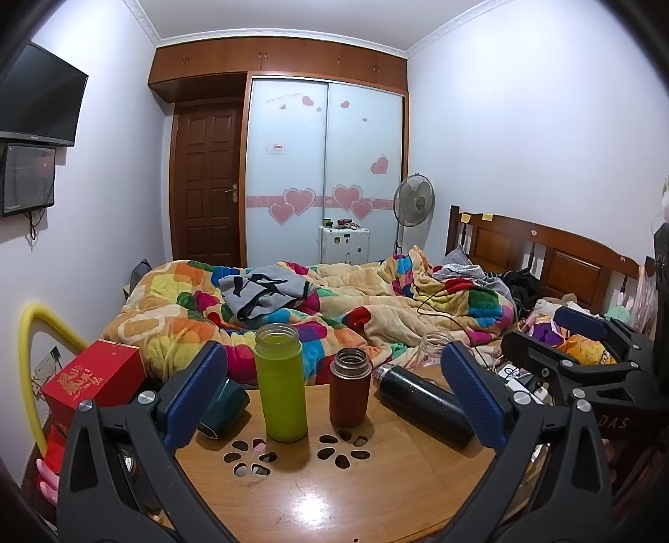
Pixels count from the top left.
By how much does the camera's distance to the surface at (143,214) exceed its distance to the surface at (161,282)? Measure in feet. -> 3.3
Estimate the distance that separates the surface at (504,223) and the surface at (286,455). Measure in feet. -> 5.1
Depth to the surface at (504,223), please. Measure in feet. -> 4.2
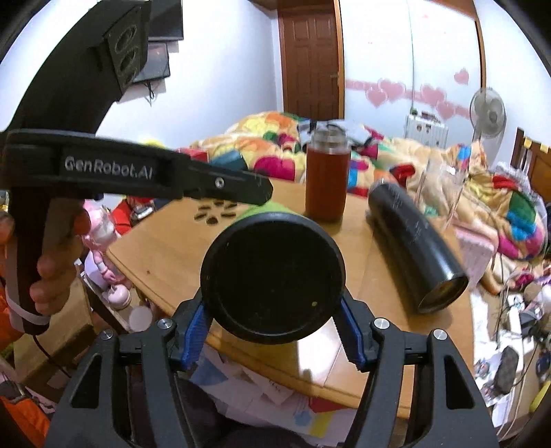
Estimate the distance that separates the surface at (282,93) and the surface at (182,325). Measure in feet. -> 10.4
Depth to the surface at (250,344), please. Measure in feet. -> 0.5
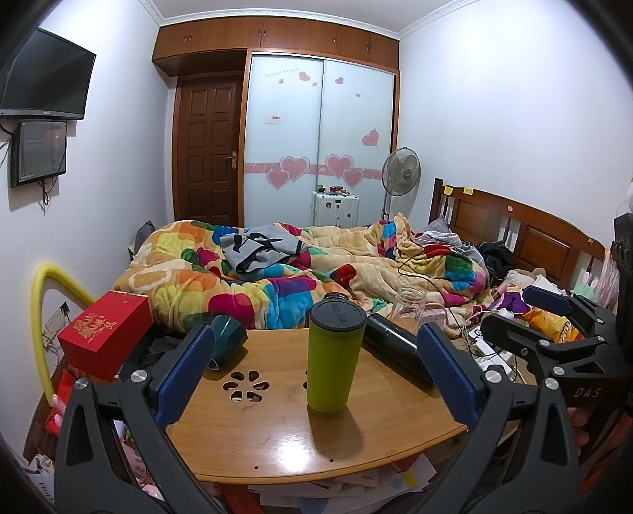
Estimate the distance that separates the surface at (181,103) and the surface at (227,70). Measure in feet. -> 2.2
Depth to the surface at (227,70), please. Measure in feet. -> 6.8
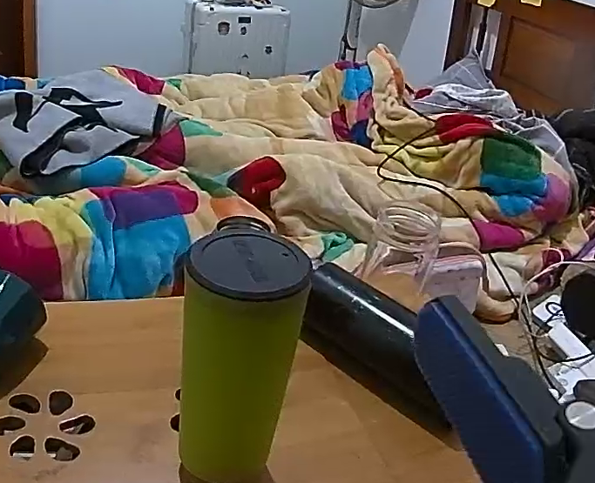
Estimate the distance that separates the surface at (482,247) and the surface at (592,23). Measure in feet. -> 2.8
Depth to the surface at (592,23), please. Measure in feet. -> 4.2
